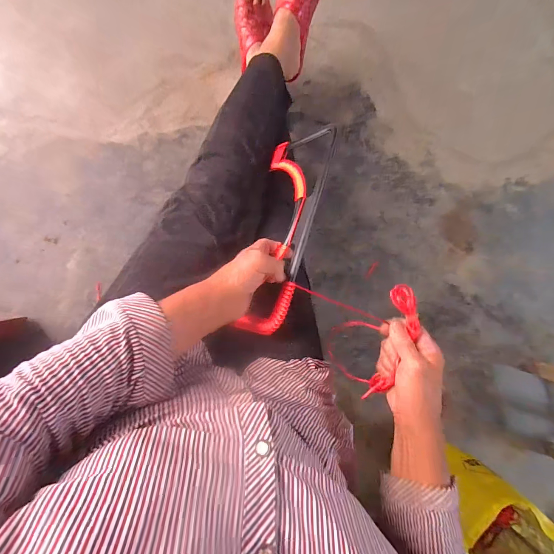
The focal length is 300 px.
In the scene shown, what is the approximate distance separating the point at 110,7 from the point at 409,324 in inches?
38.74

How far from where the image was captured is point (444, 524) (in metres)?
0.32

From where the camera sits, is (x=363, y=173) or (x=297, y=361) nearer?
(x=297, y=361)

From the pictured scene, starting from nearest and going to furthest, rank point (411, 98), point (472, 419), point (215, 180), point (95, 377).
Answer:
point (95, 377), point (215, 180), point (472, 419), point (411, 98)

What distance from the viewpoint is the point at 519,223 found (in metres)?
1.00

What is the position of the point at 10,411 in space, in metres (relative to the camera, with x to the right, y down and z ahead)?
(-0.204, 0.104, 0.232)

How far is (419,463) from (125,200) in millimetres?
770

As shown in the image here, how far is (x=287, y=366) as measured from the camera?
384mm

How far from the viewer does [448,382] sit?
898 mm

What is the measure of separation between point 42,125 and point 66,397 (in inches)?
28.68

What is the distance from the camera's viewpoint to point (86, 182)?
721 mm

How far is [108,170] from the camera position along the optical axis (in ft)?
2.39

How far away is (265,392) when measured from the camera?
0.36m

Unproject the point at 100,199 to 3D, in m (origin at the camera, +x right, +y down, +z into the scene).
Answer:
(-0.424, -0.187, 0.726)

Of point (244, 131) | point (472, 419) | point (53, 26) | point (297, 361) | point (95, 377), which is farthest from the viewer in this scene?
point (472, 419)

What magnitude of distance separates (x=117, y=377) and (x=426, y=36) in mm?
1247

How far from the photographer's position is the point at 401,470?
0.36 metres

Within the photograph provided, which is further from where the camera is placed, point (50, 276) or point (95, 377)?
point (50, 276)

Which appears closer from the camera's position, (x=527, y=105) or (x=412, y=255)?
(x=412, y=255)

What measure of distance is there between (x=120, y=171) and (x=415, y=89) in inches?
38.55

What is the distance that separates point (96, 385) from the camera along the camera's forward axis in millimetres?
266

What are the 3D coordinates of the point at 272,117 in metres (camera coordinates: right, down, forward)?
(-0.009, -0.300, 0.566)

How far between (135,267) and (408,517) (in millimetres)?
440
